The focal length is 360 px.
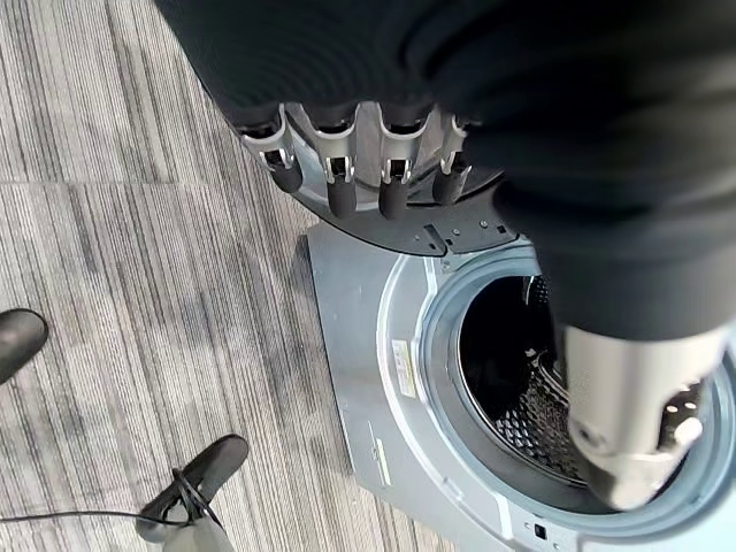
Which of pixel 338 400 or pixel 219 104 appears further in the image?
pixel 338 400

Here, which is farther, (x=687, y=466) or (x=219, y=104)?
(x=687, y=466)

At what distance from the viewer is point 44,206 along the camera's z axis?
466mm

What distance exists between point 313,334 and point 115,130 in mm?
433

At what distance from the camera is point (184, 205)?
0.56 meters

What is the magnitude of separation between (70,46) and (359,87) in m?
0.66

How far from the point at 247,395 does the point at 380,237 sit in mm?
370

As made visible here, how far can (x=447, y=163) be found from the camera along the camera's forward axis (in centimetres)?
13.3

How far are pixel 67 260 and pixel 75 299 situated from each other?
0.05 meters

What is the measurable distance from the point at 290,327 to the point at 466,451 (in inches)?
14.26

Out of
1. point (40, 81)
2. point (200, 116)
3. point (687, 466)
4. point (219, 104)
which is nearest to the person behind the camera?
point (219, 104)

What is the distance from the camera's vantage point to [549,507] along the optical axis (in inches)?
16.35

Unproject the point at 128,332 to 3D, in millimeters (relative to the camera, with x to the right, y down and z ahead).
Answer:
(-358, 53, 517)

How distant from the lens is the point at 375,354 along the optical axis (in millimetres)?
562

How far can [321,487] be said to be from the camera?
688 mm

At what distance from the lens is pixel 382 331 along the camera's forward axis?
0.54m

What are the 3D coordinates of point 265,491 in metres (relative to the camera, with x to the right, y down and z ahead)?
(-0.194, 0.340, 0.625)

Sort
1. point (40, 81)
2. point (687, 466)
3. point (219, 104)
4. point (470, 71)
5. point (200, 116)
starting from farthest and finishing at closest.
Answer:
point (200, 116)
point (40, 81)
point (687, 466)
point (219, 104)
point (470, 71)

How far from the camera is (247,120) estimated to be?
0.281ft

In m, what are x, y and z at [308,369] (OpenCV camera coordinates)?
(-0.129, 0.139, 0.678)

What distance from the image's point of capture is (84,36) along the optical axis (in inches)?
19.25

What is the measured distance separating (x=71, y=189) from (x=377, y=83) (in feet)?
1.96

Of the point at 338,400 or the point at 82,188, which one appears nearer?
the point at 82,188
